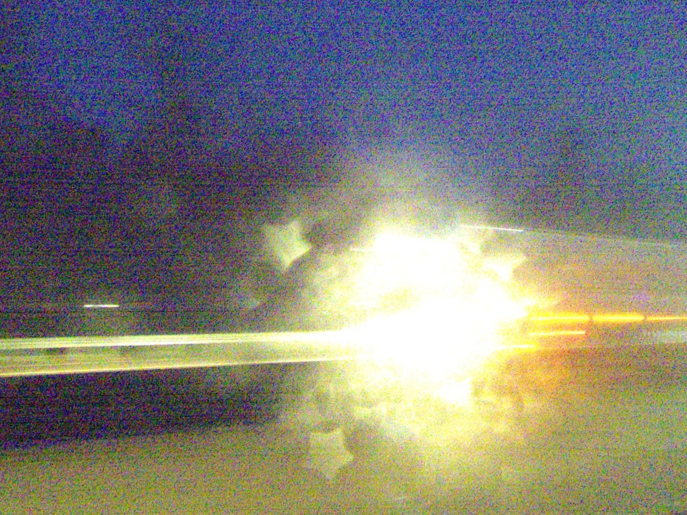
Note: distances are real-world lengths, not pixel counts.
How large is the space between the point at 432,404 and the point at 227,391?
1338 mm

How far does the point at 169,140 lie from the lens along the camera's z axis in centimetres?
3235

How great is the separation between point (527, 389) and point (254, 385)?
1772mm

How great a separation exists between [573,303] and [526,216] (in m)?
3.41

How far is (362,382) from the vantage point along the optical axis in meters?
4.43

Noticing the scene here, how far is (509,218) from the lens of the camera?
67.4 feet

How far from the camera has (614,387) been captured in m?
4.15

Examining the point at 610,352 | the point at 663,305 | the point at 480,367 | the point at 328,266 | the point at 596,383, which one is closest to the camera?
the point at 596,383

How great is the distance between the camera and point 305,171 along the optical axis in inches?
1164

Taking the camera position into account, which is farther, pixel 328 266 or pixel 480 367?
pixel 328 266

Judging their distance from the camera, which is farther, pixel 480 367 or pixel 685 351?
pixel 685 351

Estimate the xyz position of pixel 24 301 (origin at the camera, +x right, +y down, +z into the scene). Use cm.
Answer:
(-1918, 264, 3958)

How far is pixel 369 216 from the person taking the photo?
29.4 m

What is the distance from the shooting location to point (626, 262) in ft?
73.1

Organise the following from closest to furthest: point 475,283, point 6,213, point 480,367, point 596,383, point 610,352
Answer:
point 596,383 → point 480,367 → point 610,352 → point 475,283 → point 6,213

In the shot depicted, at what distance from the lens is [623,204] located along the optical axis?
54.7 m

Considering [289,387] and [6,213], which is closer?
[289,387]

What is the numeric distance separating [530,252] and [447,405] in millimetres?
17816

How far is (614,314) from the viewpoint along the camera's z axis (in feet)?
71.3

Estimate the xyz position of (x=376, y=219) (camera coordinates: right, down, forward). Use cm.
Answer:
(157, -173, 2936)

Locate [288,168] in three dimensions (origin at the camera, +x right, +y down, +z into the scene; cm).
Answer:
(-249, -403, 2975)

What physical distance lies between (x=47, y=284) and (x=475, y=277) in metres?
31.9

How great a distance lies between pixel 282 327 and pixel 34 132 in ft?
35.8
